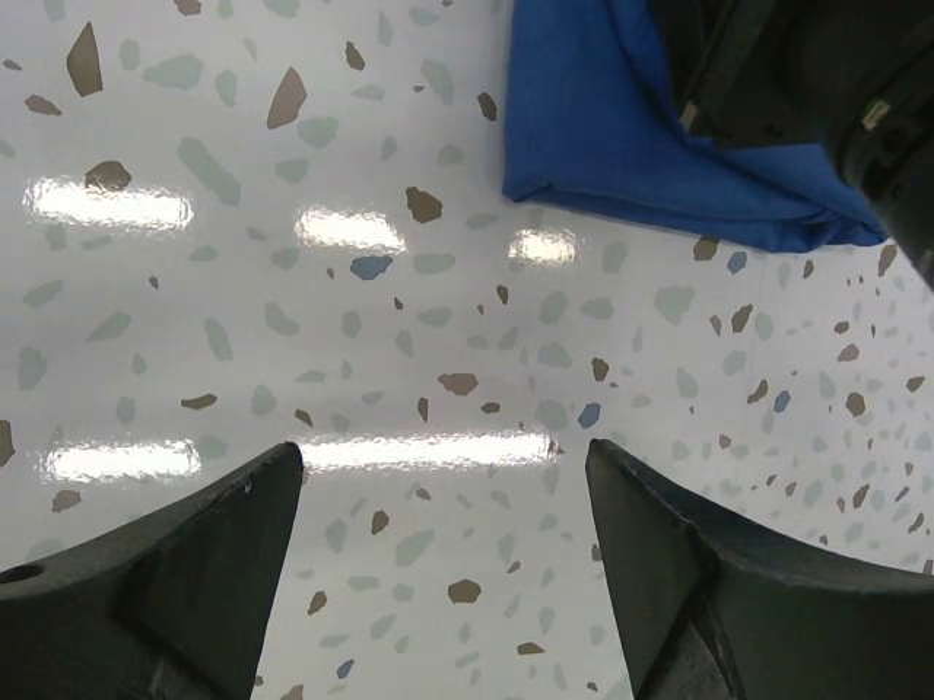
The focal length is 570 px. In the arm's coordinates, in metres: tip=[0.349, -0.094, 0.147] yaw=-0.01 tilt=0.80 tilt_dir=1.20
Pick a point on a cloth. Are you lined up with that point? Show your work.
Cloth: at (599, 142)
Going straight down, the gripper lands at: (362, 378)
Error right in the picture ≈ 0.103 m
Error up in the picture ≈ 0.109 m
Picture right, in the arm's axes = (cos(yaw), sin(yaw)) = (cos(-0.01), sin(-0.01)) = (1.000, -0.010)
Picture up, in the arm's axes = (-sin(yaw), cos(yaw)) = (0.010, 1.000)
Move = error right × picture right + error up × picture up = 0.103 × (1.000, -0.010) + 0.109 × (0.010, 1.000) = (0.104, 0.108) m
Target = tip + move = (0.349, -0.094) + (0.104, 0.108) = (0.453, 0.014) m
Distance to move = √(0.104² + 0.108²) = 0.150 m
Lined up (within 0.02 m)? 0.150 ≥ 0.02, so no
